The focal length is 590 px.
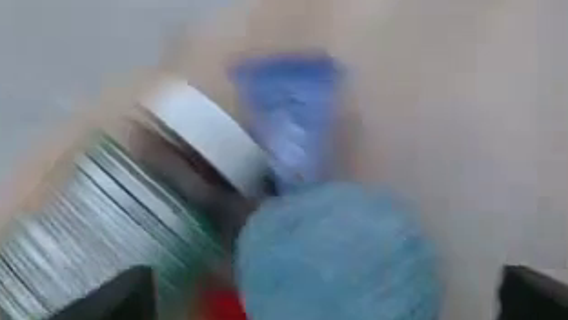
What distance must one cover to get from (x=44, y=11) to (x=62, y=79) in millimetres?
43

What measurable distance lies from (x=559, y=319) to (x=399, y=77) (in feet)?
0.637

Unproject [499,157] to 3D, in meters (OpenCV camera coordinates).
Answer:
(0.091, -0.001, 0.250)

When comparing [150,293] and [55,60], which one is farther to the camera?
[55,60]

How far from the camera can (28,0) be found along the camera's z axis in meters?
0.311

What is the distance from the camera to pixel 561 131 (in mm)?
250

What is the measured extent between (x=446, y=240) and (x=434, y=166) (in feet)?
0.107

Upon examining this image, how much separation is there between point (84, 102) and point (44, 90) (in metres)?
0.024

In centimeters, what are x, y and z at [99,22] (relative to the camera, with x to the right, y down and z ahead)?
(-9.4, -6.9, 30.0)

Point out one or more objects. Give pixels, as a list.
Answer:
- white-capped bottle (86, 255)

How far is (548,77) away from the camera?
25.9 cm

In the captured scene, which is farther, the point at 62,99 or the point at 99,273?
the point at 62,99

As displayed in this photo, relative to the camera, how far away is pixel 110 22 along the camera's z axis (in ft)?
0.981

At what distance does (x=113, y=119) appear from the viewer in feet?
0.918

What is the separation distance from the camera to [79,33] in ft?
0.983

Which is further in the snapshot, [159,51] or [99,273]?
[159,51]

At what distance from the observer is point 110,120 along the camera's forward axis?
0.918 feet

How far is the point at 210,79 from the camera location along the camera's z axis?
28.0cm
